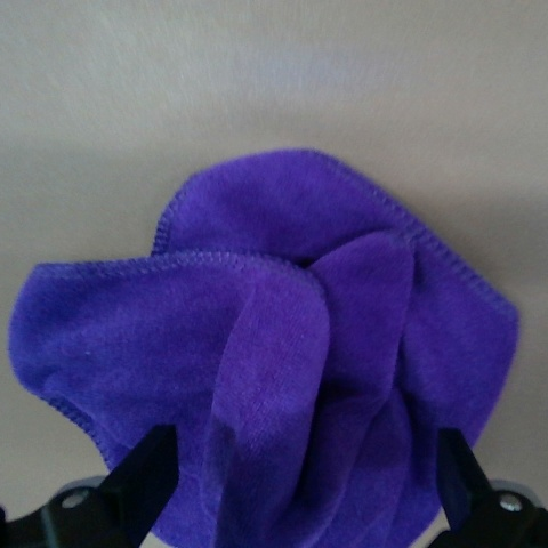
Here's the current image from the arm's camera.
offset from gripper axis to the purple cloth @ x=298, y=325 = Left 0.004 metres and up 0.044 metres
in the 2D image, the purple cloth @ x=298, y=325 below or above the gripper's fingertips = Above
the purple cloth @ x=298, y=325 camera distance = 0.149 metres
